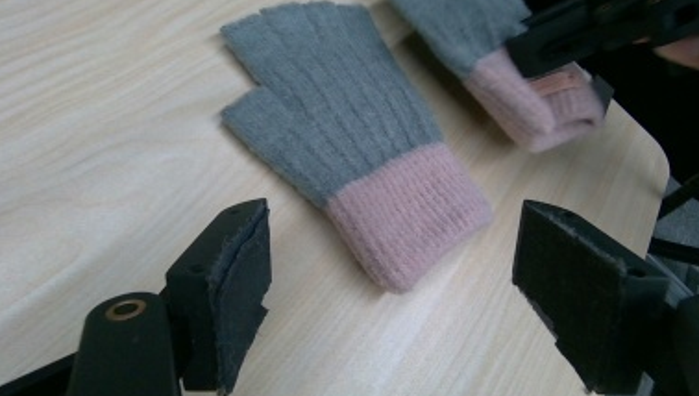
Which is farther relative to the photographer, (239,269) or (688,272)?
(688,272)

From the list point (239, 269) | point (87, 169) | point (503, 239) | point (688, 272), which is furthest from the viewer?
point (688, 272)

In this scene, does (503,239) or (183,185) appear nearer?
(183,185)

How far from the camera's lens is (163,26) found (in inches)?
7.78

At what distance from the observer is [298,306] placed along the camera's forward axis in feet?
0.56

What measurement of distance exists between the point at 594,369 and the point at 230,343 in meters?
0.07

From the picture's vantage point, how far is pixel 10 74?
164 millimetres

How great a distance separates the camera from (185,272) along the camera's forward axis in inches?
2.78

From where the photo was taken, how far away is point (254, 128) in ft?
0.61

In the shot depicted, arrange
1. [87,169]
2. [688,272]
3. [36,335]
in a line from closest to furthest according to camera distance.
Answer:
[36,335] → [87,169] → [688,272]

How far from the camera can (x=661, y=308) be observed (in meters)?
0.07

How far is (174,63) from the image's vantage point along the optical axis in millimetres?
192

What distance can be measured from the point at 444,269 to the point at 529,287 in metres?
0.11

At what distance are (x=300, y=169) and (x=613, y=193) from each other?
225mm

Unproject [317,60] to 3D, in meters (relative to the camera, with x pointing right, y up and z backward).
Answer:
(-0.017, 0.073, -0.213)

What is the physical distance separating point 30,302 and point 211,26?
147 millimetres

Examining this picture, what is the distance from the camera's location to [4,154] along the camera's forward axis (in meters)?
0.15

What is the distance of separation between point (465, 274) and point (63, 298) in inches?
6.76

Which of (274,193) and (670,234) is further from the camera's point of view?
(670,234)

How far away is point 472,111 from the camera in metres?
0.25

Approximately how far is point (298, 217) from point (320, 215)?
0.01m

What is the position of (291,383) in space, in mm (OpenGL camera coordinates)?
(-23, -73, -157)

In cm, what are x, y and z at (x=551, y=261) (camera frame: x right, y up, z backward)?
(4.4, -1.4, -8.6)
